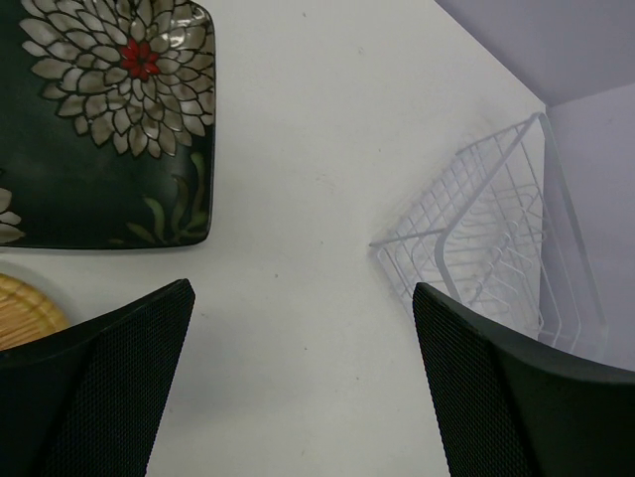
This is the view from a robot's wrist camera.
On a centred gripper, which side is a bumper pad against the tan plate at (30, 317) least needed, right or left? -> Right.
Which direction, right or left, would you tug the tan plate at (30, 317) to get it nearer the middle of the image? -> Right.
